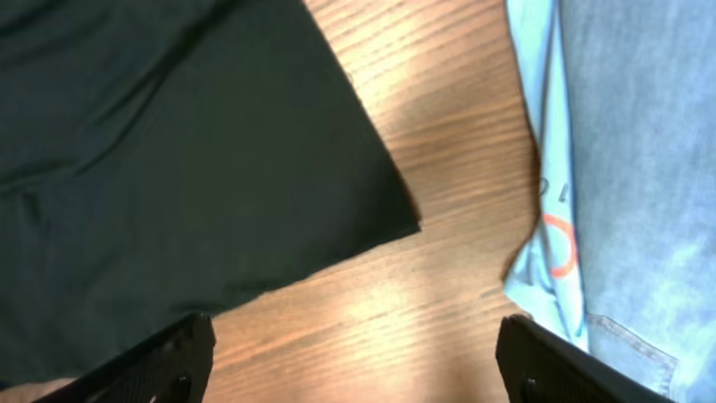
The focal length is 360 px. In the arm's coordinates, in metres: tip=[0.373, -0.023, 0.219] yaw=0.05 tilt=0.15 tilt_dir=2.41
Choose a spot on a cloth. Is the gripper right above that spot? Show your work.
Cloth: at (543, 283)
Spot straight below the gripper: (384, 156)
Error right in the image ≈ 0.137 m
Error up in the image ≈ -0.100 m
Image right, in the arm's axes = (cos(yaw), sin(yaw)) = (cos(0.05), sin(0.05)) = (0.999, 0.050)
Image up, in the arm's axes = (-sin(yaw), cos(yaw)) = (-0.050, 0.999)
Move = error right × image right + error up × image up = 0.137 × (0.999, 0.050) + (-0.100) × (-0.050, 0.999) = (0.142, -0.093) m
Goal = tip + move = (0.373, -0.023) + (0.142, -0.093) = (0.515, -0.116) m
Distance to move = √(0.142² + (-0.093)²) = 0.170 m
Lined up (within 0.02 m)? 0.170 ≥ 0.02, so no
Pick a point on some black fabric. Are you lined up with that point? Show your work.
Black fabric: at (199, 180)
Spot straight below the gripper: (384, 156)
Error right in the image ≈ -0.172 m
Error up in the image ≈ -0.028 m
Image right, in the arm's axes = (cos(yaw), sin(yaw)) = (cos(0.05), sin(0.05)) = (0.999, 0.050)
Image up, in the arm's axes = (-sin(yaw), cos(yaw)) = (-0.050, 0.999)
Move = error right × image right + error up × image up = -0.172 × (0.999, 0.050) + (-0.028) × (-0.050, 0.999) = (-0.170, -0.037) m
Goal = tip + move = (0.373, -0.023) + (-0.170, -0.037) = (0.203, -0.060) m
Distance to move = √((-0.170)² + (-0.037)²) = 0.174 m
Lined up (within 0.02 m)? 0.174 ≥ 0.02, so no
